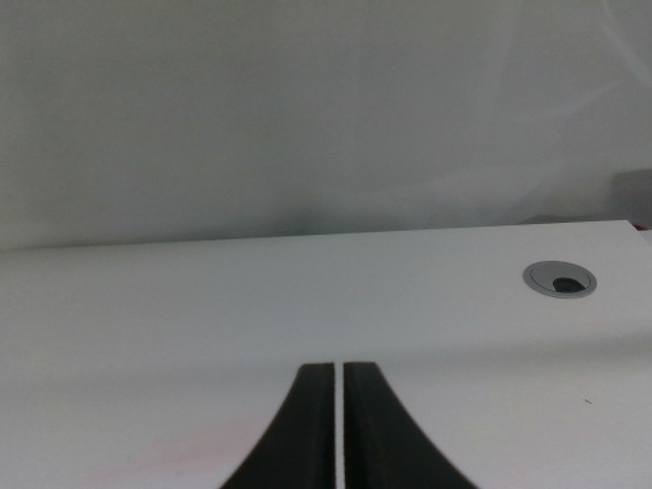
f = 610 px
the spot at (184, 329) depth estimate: 47.3 centimetres.
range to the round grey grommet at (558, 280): 51.7 centimetres.
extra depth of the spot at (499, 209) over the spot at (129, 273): 9.6 centimetres.
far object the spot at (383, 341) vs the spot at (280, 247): The spot at (280, 247).
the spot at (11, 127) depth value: 53.6 centimetres.
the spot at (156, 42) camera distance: 51.7 centimetres.
